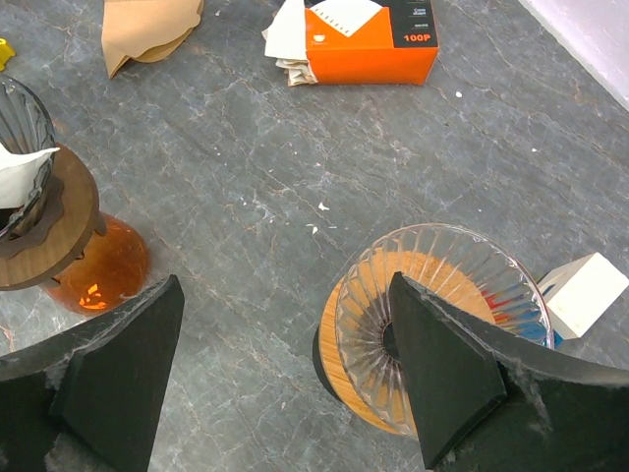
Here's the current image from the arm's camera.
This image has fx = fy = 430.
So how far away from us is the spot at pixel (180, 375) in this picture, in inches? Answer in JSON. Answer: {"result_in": 14.0}
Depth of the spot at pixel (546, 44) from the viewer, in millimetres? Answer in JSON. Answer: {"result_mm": 505}
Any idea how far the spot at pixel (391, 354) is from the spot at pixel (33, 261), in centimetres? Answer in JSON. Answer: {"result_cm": 20.8}
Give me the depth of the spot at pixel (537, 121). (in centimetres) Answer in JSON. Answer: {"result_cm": 46.8}
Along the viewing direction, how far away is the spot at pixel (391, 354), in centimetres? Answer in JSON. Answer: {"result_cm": 21.9}
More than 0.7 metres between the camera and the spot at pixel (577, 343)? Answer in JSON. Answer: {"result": false}
